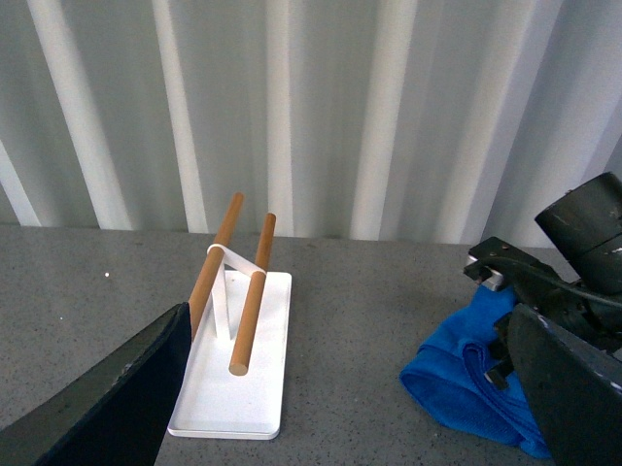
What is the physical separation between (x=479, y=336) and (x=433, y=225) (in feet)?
1.285

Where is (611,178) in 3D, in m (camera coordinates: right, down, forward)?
(0.214, -0.044, 0.274)

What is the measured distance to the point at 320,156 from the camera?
620mm

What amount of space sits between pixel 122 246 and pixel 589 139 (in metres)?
0.744

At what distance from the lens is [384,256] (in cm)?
64.1

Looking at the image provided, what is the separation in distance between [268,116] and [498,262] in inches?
15.38

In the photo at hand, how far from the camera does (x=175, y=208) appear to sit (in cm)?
70.1

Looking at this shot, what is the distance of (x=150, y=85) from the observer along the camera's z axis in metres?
0.576

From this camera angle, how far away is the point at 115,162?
2.004 ft

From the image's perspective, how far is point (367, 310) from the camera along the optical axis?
0.527 meters

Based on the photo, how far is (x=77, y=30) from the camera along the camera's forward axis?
0.499 metres

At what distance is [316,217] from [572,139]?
41.7 centimetres

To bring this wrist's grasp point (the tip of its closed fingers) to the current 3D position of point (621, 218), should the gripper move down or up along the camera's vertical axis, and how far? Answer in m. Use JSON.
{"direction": "up", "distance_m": 0.035}

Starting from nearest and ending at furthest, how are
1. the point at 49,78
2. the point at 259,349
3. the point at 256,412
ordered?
1. the point at 256,412
2. the point at 259,349
3. the point at 49,78

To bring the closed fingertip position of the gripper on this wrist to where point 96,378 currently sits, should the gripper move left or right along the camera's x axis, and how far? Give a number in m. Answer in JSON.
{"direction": "left", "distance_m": 0.049}

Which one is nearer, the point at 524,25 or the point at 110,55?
the point at 524,25

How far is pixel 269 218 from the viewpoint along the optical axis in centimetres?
50.2

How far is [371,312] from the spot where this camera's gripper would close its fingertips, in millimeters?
435

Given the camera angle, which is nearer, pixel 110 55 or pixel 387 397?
pixel 387 397

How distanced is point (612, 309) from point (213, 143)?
20.92 inches

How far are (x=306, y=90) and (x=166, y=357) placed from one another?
0.518 meters

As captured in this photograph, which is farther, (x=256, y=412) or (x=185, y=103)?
(x=185, y=103)

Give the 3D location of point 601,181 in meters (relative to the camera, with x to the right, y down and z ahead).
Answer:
(0.206, -0.041, 0.273)

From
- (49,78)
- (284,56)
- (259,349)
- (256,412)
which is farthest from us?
(49,78)

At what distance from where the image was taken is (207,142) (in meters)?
0.595

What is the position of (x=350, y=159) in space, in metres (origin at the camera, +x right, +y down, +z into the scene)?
(0.065, -0.131, 0.636)

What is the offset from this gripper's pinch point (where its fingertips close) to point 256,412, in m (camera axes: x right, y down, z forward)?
(-0.064, 0.152, 0.286)
